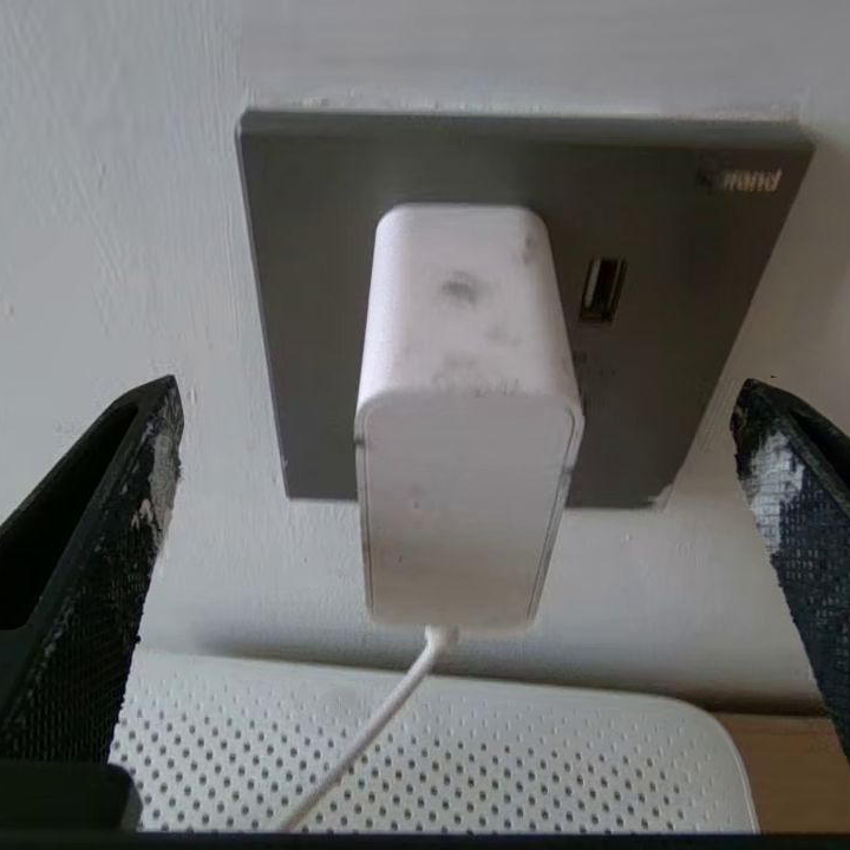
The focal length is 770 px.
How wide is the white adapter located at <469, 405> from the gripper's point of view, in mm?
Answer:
approximately 29 mm
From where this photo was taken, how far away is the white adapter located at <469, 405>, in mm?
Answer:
approximately 99 mm
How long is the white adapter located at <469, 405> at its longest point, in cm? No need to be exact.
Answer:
approximately 7 cm
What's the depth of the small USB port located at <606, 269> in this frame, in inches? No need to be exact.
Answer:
approximately 5 in
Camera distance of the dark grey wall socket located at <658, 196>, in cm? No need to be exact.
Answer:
approximately 12 cm
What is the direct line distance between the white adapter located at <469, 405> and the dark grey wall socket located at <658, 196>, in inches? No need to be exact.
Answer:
approximately 2 in
